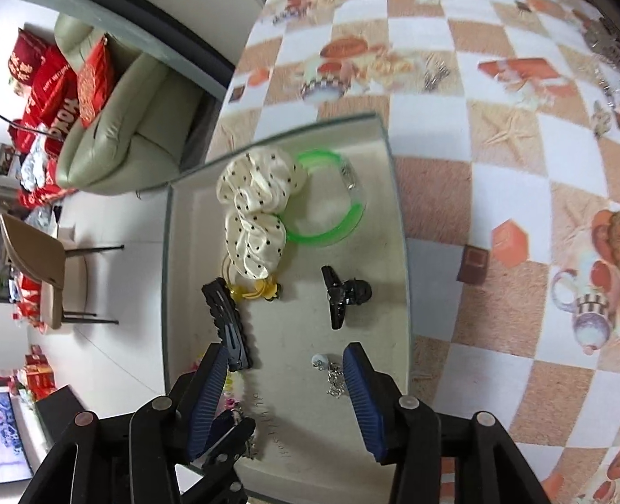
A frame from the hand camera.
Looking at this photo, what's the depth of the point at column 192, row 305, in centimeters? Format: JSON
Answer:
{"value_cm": 25.4}
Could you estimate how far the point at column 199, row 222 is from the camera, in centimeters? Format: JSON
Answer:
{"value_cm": 27.0}
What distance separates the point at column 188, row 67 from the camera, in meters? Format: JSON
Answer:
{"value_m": 0.737}
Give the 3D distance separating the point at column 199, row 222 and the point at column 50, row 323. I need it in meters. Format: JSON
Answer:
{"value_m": 1.408}
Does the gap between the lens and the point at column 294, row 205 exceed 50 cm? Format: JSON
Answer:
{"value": false}
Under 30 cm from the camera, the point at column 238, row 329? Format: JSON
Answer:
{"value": true}
